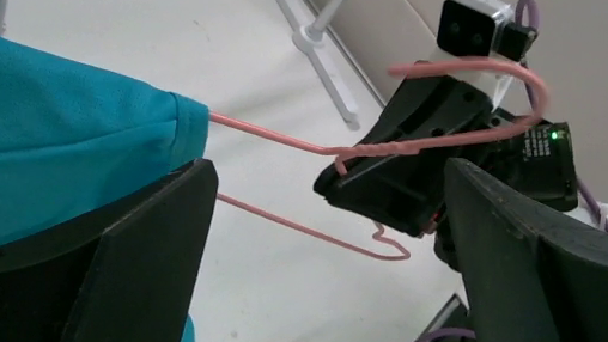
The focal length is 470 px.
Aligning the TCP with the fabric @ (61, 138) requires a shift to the left.
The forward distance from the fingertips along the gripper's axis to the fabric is 2.7 cm.
